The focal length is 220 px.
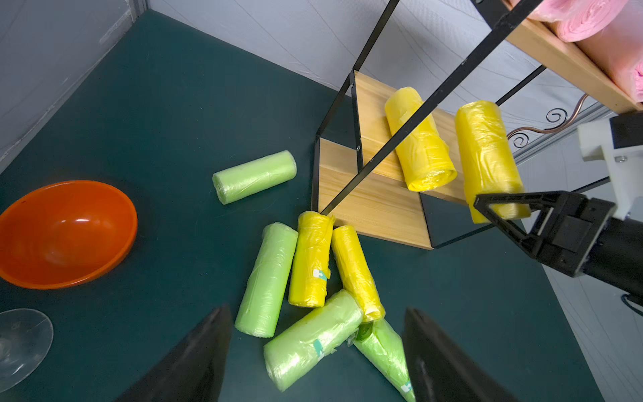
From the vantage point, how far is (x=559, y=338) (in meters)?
0.533

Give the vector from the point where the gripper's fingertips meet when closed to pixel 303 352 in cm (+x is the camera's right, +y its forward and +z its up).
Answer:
(-1.8, 18.1, -13.1)

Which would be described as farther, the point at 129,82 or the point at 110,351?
the point at 129,82

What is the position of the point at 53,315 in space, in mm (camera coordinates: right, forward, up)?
(-285, 242, -122)

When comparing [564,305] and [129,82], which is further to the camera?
[564,305]

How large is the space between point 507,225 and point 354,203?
257 millimetres

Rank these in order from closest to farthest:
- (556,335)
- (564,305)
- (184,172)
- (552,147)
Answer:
1. (184,172)
2. (556,335)
3. (564,305)
4. (552,147)

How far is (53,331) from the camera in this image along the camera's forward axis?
0.777 feet

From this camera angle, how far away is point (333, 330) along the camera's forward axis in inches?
11.77

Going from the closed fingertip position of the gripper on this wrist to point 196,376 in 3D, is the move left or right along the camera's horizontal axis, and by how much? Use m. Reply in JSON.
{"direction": "left", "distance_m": 0.040}

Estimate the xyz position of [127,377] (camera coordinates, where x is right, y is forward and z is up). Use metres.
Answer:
(-0.206, 0.243, -0.184)

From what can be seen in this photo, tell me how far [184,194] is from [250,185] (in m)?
0.101

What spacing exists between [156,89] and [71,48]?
0.440ft

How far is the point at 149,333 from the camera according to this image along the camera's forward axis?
10.43 inches

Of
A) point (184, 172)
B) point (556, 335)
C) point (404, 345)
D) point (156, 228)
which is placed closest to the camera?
point (404, 345)

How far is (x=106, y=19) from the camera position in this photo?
438 millimetres

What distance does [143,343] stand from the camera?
10.20 inches

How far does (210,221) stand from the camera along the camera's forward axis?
34.9cm

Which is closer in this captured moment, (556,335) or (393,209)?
(393,209)

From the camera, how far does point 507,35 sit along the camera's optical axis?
0.487ft

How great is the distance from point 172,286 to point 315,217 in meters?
0.215

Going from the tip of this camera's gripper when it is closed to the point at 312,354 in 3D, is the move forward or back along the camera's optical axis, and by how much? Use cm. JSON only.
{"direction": "forward", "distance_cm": 18.4}

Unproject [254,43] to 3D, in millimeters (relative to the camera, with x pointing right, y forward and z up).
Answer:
(-163, 572, 360)

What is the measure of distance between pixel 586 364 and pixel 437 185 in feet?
2.150

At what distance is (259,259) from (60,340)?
213mm

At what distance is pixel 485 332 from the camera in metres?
0.457

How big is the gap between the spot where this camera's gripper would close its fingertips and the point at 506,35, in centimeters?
20.1
